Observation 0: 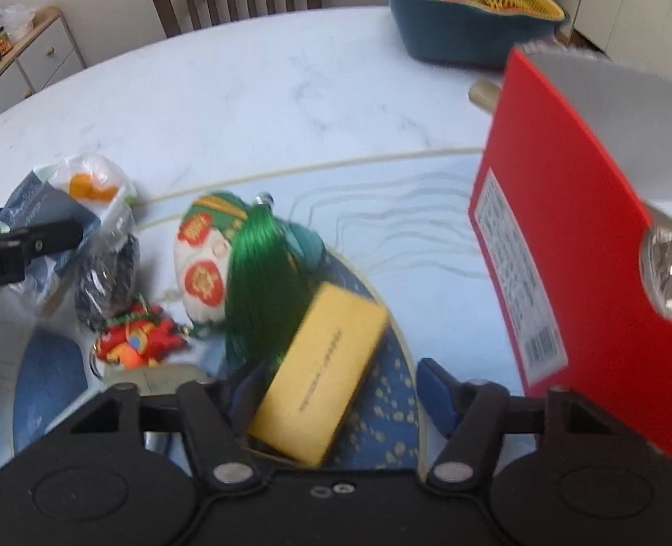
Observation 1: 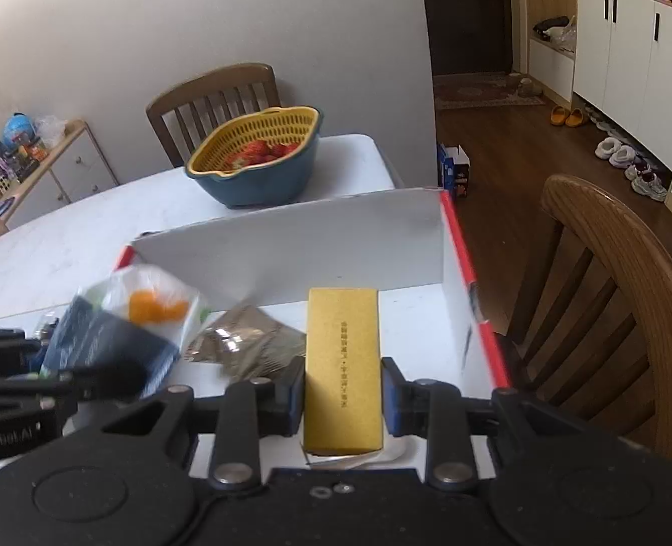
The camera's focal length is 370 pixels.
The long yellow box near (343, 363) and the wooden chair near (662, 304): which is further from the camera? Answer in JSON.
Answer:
{"value": "wooden chair"}
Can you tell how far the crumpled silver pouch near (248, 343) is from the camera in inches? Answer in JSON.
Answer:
{"value_in": 11.2}
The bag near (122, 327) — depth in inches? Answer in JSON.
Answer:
{"value_in": 6.5}
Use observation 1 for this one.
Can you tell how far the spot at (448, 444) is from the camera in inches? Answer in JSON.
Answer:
{"value_in": 2.6}
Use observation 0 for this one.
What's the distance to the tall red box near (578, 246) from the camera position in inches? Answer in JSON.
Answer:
{"value_in": 4.3}
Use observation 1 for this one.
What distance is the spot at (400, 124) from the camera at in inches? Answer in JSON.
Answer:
{"value_in": 51.5}
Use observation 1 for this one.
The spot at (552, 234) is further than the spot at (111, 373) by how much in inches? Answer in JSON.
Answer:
{"value_in": 11.8}
